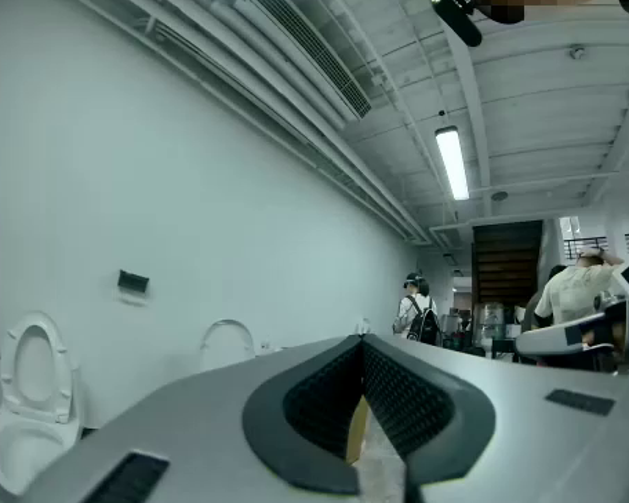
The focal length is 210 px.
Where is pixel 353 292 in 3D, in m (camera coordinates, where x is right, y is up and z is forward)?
(0.498, -0.544, 2.654)

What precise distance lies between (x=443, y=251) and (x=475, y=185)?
2701 millimetres

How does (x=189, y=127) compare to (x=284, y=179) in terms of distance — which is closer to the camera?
(x=189, y=127)

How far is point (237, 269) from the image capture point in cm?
159.7

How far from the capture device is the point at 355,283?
2.674m

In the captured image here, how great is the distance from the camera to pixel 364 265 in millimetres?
2862

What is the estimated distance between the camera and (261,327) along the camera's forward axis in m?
1.706

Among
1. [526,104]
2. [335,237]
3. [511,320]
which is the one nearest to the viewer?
[526,104]

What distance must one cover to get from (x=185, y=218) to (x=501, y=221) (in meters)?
4.185

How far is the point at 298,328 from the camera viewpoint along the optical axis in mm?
1985

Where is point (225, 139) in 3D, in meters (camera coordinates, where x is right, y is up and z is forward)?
(-0.732, 0.858, 1.501)

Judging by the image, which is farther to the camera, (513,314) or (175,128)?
(513,314)

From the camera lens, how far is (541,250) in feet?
8.314

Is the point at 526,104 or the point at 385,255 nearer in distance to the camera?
the point at 526,104

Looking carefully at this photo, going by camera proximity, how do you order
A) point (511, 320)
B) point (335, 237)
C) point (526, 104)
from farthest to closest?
point (511, 320) → point (335, 237) → point (526, 104)

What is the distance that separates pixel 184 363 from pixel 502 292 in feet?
17.720

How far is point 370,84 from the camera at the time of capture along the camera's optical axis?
140.2 centimetres

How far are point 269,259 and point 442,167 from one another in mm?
2248

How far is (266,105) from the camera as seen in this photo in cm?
153.5

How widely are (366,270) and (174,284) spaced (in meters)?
2.297

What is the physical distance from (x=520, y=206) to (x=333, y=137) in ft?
10.235

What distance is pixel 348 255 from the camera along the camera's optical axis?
2.604m

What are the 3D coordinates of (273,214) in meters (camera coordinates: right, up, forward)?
(-0.363, 0.324, 1.837)
